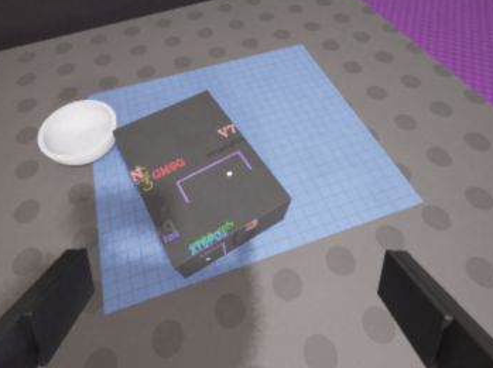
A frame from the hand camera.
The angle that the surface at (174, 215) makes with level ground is 0°.
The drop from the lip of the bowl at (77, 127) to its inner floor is 1 inch.
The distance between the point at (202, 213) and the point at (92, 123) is 8 inches.
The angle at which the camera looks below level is 63°.
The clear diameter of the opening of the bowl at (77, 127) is 3 inches.
